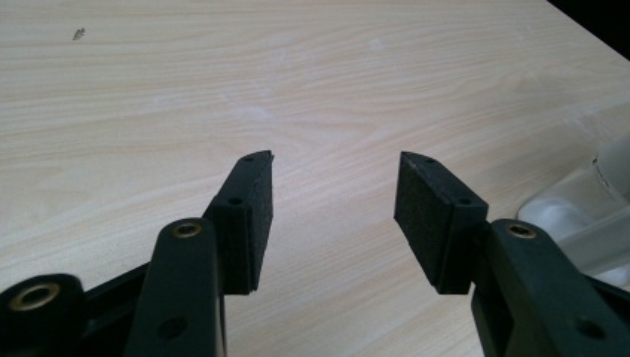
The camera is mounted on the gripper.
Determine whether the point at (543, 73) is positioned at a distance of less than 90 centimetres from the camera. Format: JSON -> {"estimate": true}
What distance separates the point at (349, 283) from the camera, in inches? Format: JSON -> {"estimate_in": 7.3}
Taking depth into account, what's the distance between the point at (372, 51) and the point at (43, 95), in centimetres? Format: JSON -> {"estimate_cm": 27.1}
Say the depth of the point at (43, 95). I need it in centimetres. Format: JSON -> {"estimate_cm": 20.3}
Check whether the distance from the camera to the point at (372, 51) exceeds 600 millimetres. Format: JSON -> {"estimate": false}
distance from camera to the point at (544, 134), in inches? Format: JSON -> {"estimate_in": 12.5}
